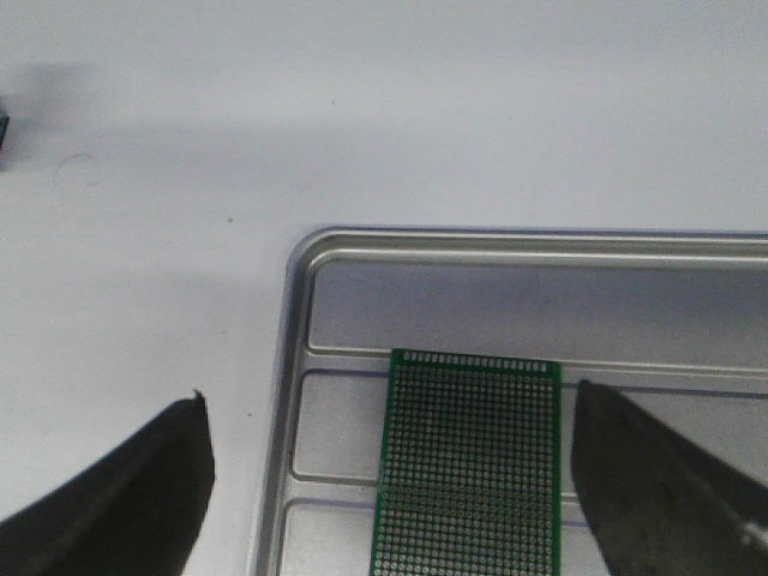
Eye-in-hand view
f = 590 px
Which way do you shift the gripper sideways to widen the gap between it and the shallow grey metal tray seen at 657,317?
Left
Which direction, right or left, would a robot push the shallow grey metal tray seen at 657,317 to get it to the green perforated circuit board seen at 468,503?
Left
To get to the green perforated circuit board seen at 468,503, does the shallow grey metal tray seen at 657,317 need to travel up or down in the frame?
Down
